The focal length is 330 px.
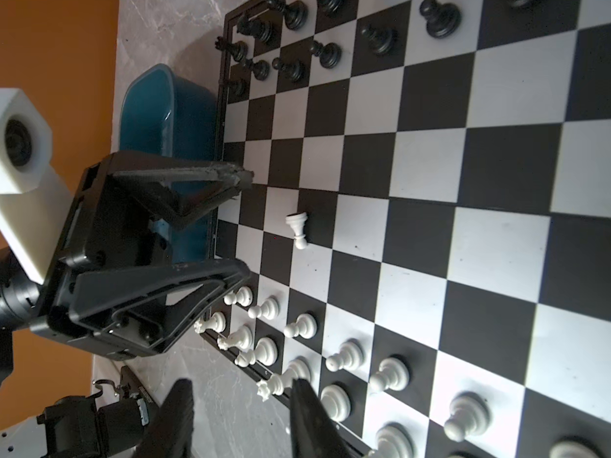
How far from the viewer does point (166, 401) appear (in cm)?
7.9

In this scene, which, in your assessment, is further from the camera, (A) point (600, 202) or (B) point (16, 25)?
(B) point (16, 25)

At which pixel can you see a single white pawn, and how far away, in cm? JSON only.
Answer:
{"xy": [298, 229], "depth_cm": 25.1}

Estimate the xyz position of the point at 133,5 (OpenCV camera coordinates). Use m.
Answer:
(-0.315, -0.386, 0.533)

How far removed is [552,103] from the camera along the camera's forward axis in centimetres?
16.4

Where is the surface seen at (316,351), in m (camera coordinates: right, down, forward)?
(0.005, 0.081, 0.248)

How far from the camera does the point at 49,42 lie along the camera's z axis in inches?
21.35

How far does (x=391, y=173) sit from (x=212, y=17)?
1.009 ft

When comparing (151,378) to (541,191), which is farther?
(151,378)

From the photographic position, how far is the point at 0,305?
0.576ft

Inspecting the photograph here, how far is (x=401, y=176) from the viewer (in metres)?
0.20

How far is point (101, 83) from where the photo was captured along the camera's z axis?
24.35 inches

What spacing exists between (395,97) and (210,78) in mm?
253

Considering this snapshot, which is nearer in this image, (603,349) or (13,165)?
(13,165)

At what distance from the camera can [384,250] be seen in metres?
0.21

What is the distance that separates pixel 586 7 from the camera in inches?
6.14

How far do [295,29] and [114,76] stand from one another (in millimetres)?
581

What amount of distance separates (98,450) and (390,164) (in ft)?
1.60
